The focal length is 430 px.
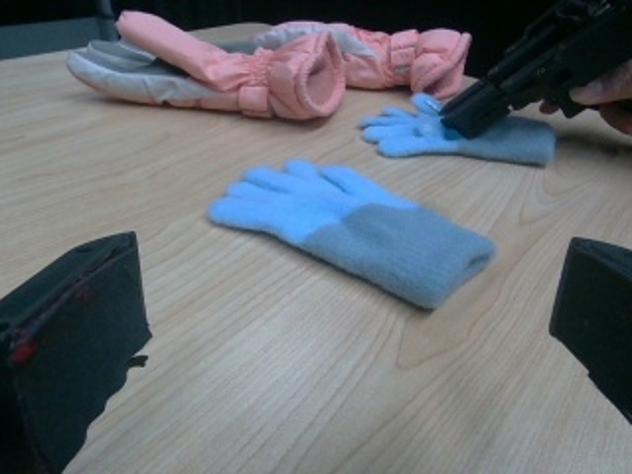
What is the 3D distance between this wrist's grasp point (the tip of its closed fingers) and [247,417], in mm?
62

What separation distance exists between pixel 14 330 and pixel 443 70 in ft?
1.220

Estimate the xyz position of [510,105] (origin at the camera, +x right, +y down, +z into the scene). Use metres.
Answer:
(0.127, -0.086, 0.282)

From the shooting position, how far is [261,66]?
0.312 m

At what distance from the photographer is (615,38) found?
24.1 cm

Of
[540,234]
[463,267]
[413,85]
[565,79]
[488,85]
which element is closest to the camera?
[463,267]

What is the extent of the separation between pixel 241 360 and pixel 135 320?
72mm

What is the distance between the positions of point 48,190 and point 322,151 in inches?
6.54

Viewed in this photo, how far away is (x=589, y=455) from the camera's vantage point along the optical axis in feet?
0.433

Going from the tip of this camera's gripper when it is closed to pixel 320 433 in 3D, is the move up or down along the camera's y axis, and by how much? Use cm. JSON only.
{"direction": "down", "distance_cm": 5.4}

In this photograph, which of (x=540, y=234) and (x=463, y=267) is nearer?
(x=463, y=267)

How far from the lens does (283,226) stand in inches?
7.90

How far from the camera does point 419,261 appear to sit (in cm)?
17.7

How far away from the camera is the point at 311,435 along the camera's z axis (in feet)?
0.428

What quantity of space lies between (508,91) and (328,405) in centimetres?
23.4

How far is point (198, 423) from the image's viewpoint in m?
0.131

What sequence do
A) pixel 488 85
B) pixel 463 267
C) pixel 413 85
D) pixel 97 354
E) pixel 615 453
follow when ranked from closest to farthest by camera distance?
pixel 97 354
pixel 615 453
pixel 463 267
pixel 488 85
pixel 413 85

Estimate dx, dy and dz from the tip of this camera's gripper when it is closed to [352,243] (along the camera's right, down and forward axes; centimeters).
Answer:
(0.8, -0.3, 7.6)

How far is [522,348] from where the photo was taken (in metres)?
0.165

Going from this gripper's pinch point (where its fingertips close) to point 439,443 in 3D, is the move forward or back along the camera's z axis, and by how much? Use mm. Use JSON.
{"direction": "forward", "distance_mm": 19}

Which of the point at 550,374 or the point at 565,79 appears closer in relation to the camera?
the point at 550,374

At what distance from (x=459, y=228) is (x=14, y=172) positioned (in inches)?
9.70

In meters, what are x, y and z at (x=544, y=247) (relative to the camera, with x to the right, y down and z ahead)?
(0.116, 0.006, 0.219)

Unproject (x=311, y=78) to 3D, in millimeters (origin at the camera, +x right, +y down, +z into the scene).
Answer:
(-4, -113, 304)

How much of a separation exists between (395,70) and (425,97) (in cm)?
4.7

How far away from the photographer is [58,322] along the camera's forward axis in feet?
0.207

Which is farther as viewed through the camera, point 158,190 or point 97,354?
point 158,190
